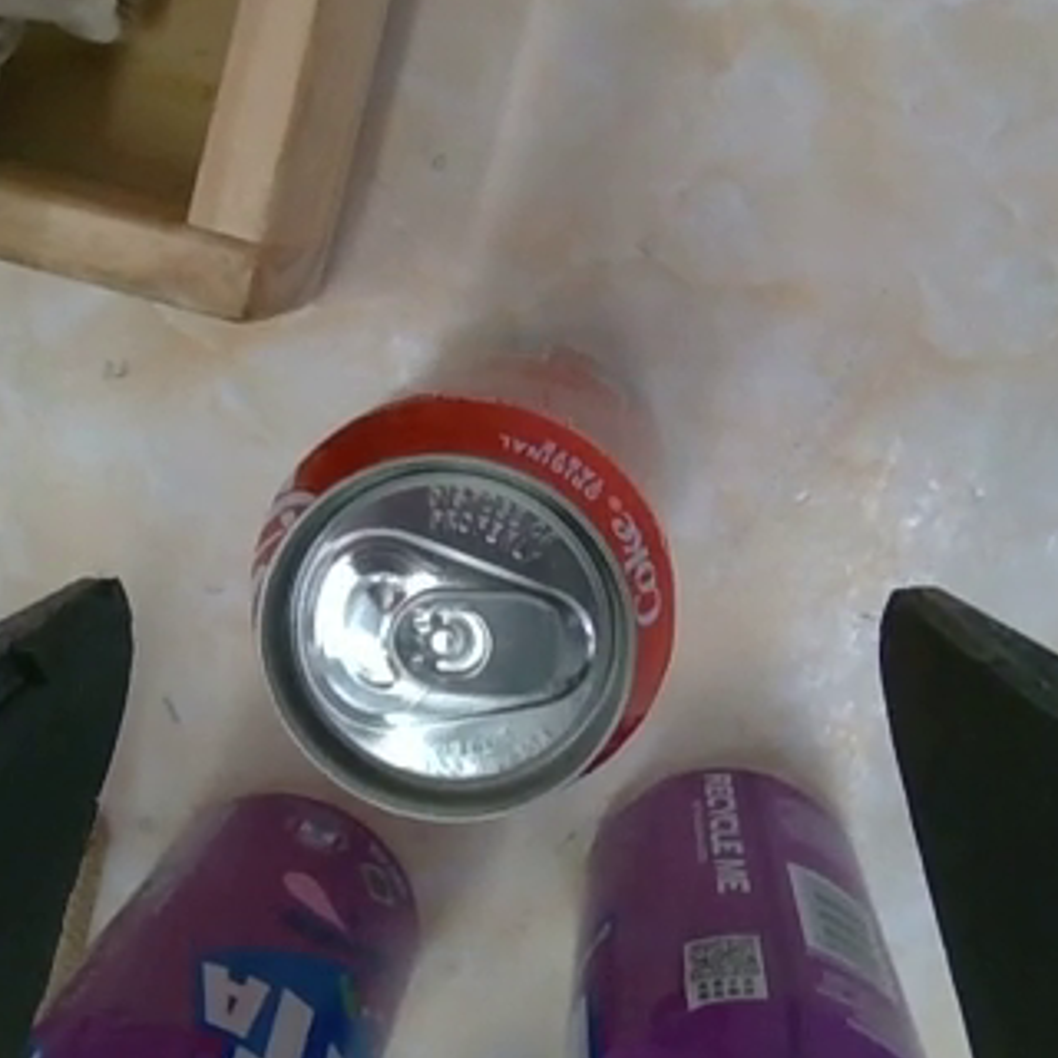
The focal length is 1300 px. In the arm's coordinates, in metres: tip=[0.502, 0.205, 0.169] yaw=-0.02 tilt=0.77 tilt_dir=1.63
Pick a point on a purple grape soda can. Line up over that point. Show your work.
Purple grape soda can: at (742, 1039)
Where the gripper would land: (525, 536)
Offset right in the image ~ 0.034 m
Offset up in the image ~ -0.081 m
Image right, in the arm's axes = (cos(yaw), sin(yaw)) = (cos(-0.02), sin(-0.02)) = (1.000, -0.020)
Image up, in the arm's axes = (-sin(yaw), cos(yaw)) = (0.020, 1.000)
Move = offset right * image right + offset up * image up = 0.034 * (1.000, -0.020) + (-0.081) * (0.020, 1.000) = (0.032, -0.082) m
Target = tip + move = (0.502, 0.205) + (0.032, -0.082) = (0.534, 0.123) m
Distance to move = sqrt(0.032**2 + (-0.082)**2) = 0.088 m
Already lined up (within 0.02 m)? 0.088 >= 0.02, so no
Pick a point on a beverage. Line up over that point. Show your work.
Beverage: at (461, 567)
Where the gripper would land: (525, 536)
Offset right in the image ~ -0.009 m
Offset up in the image ~ -0.004 m
Image right, in the arm's axes = (cos(yaw), sin(yaw)) = (cos(-0.02), sin(-0.02)) = (1.000, -0.020)
Image up, in the arm's axes = (-sin(yaw), cos(yaw)) = (0.020, 1.000)
Move = offset right * image right + offset up * image up = -0.009 * (1.000, -0.020) + (-0.004) * (0.020, 1.000) = (-0.009, -0.004) m
Target = tip + move = (0.502, 0.205) + (-0.009, -0.004) = (0.493, 0.201) m
Distance to move = sqrt((-0.009)**2 + (-0.004)**2) = 0.010 m
Already lined up (within 0.02 m)? 0.010 < 0.02, so yes
